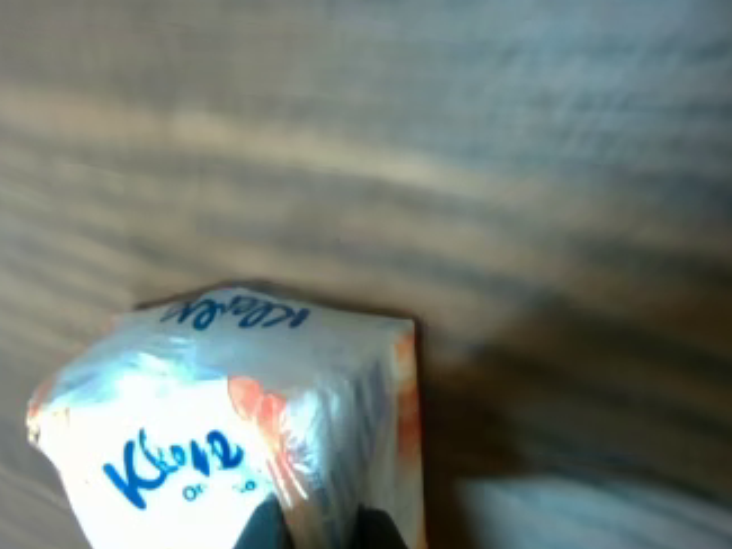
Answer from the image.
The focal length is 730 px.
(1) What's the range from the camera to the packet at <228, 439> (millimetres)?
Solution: About 88 mm.
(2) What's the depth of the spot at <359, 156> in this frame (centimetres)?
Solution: About 8.7 cm.
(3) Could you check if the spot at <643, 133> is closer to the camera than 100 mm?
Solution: Yes.
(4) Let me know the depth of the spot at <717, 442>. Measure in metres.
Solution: About 0.083 m.
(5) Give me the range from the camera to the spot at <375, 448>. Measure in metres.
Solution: About 0.091 m.
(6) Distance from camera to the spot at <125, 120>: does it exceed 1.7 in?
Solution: Yes.
